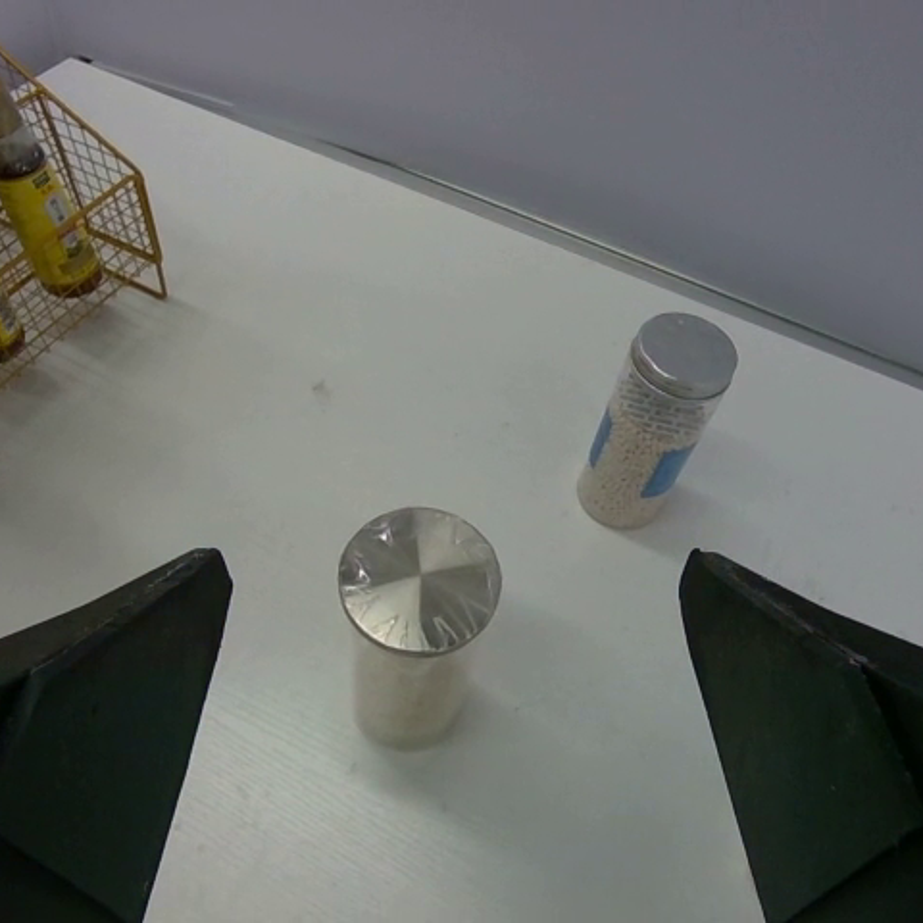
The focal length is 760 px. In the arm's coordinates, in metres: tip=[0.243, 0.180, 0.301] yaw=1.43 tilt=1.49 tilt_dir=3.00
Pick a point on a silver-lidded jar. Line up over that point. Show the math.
Silver-lidded jar: at (418, 645)
Where the gripper would land: (404, 844)
Offset right in the image ≈ -0.001 m
Offset up in the image ≈ 0.047 m
Image right, in the arm's axes = (cos(yaw), sin(yaw)) = (cos(1.43), sin(1.43)) = (0.140, 0.990)
Image up, in the arm's axes = (-sin(yaw), cos(yaw)) = (-0.990, 0.140)
Move = offset right × image right + offset up × image up = -0.001 × (0.140, 0.990) + 0.047 × (-0.990, 0.140) = (-0.047, 0.006) m
New position = tip + move = (0.243, 0.180) + (-0.047, 0.006) = (0.196, 0.186) m
Length of the move = √((-0.047)² + 0.006²) = 0.047 m
Already lined up (within 0.02 m)? 0.047 ≥ 0.02, so no
